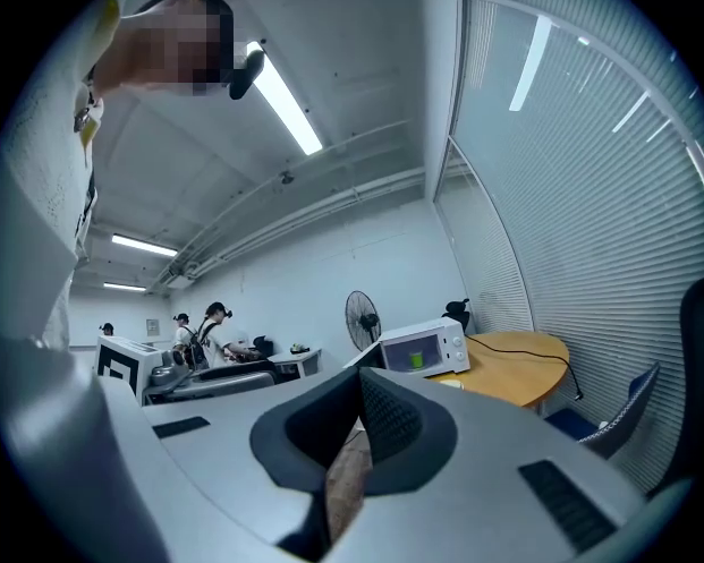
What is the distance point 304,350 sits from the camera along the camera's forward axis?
2.84 meters

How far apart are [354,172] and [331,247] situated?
4.968 feet

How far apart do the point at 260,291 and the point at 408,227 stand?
324.7cm

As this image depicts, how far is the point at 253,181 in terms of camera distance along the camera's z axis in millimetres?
2817

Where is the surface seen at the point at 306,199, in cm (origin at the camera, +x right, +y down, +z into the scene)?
(-90.0, -161.1, 309.7)

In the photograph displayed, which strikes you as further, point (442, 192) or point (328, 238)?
point (328, 238)

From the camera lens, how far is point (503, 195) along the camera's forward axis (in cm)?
86.8

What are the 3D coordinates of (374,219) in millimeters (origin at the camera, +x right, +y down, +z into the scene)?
(404, -1117, 2906)

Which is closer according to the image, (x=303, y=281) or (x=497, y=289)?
(x=497, y=289)

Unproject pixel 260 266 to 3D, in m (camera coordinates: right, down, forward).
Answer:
(-2.050, -0.324, 3.520)

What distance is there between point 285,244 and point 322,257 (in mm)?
977

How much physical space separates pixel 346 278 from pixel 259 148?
2.75 metres

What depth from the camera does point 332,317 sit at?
289.4 centimetres

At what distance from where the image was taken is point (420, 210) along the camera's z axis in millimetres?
2668

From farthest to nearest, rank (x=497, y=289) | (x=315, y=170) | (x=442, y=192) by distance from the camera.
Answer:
(x=315, y=170) > (x=442, y=192) > (x=497, y=289)

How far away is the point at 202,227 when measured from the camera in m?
3.45

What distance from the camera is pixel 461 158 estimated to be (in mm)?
1174

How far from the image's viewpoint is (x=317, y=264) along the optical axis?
10.170ft

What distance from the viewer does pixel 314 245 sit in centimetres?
317.6

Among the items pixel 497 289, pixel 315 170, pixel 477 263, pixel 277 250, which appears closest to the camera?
pixel 497 289

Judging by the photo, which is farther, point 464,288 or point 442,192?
point 464,288

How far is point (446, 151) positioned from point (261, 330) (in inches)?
166.95

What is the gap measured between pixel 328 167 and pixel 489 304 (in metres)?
3.11
